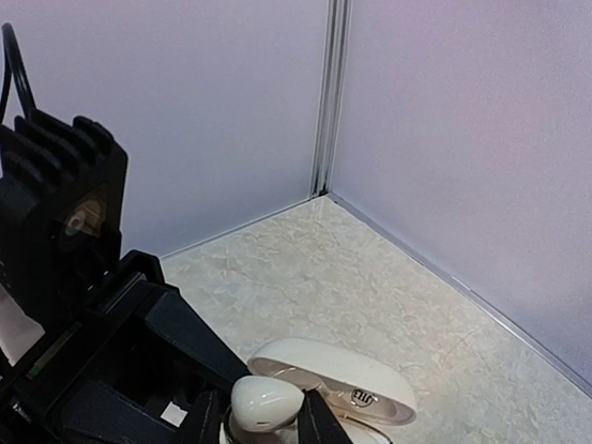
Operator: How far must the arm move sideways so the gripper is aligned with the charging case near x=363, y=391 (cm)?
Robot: Right by 2.9 centimetres
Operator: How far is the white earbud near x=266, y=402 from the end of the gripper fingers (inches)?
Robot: 0.2 inches
